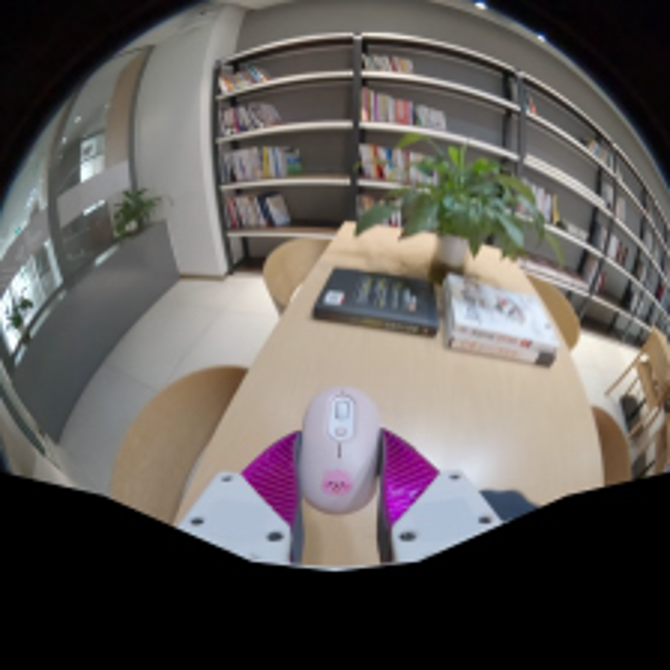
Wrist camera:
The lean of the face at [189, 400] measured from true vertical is 20 deg.
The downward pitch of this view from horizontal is 42 deg.
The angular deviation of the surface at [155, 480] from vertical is 26 deg.
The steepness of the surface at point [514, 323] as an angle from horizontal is 1 deg.
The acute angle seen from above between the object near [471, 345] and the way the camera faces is 76 deg.
